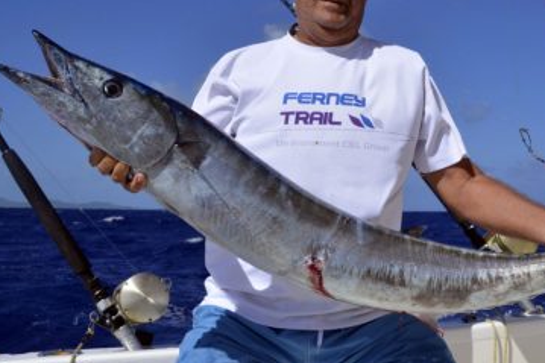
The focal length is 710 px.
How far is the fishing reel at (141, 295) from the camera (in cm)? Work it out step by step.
Edges: (112, 297), (170, 297)
Actual span ≈ 23.8 cm
Apparent span = 170 - 112 = 58 px
Distance = focal length · actual span / apparent span = 710 · 23.8 / 58 = 291.3 cm
